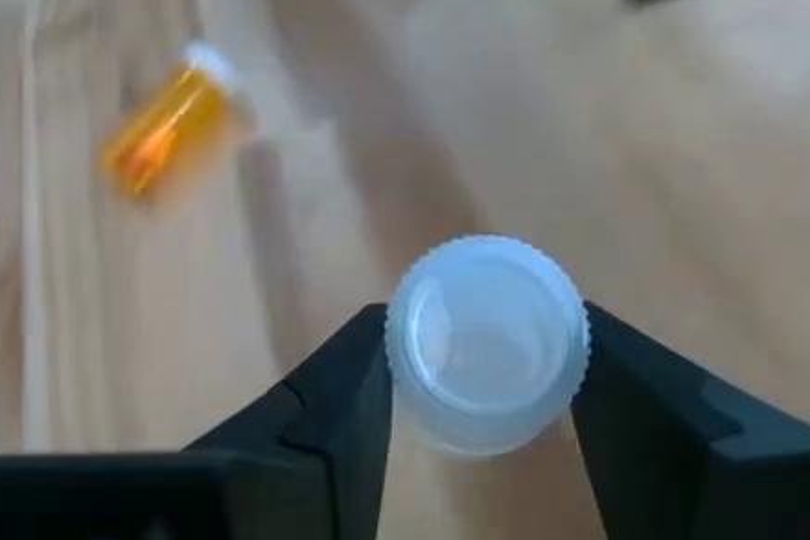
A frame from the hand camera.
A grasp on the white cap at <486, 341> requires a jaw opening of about 31 millimetres.
